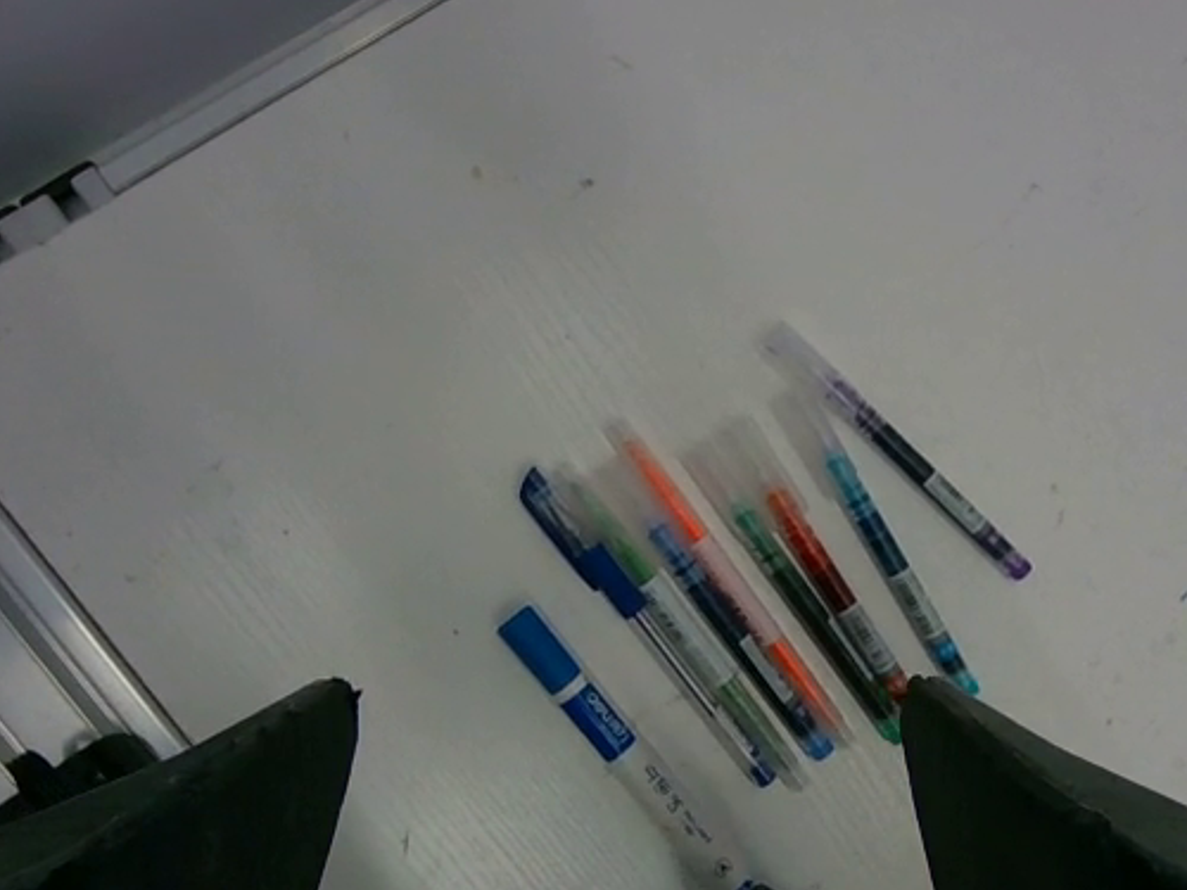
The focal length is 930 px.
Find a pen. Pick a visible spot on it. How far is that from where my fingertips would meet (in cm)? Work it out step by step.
Where the fingertips would meet: pixel (637, 708), depth ≈ 14.8 cm
Pen: pixel (592, 561), depth ≈ 34.1 cm
Forward = object depth − fingertip depth = 34.1 − 14.8 = 19.3 cm
Right of the fingertips ≈ -2.7 cm
Down from the fingertips ≈ -2.2 cm
Straight-line distance = √(forward² + right² + down²) = √(19.3² + (-2.7)² + (-2.2)²) = 19.6 cm
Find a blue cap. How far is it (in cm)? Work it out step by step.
Position in the image: (528, 637)
Edge pixels: (512, 615), (566, 684)
Apparent span = √((566 − 512)² + (684 − 615)²) = 88 px
Real span ≈ 3.2 cm
Distance = focal length × real span ÷ apparent span = 930 × 3.2 ÷ 88 = 33.8 cm
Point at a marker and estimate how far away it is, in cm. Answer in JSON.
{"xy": [703, 846], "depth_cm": 35.6}
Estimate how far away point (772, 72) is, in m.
0.36
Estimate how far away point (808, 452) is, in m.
0.36
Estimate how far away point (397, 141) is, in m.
0.33
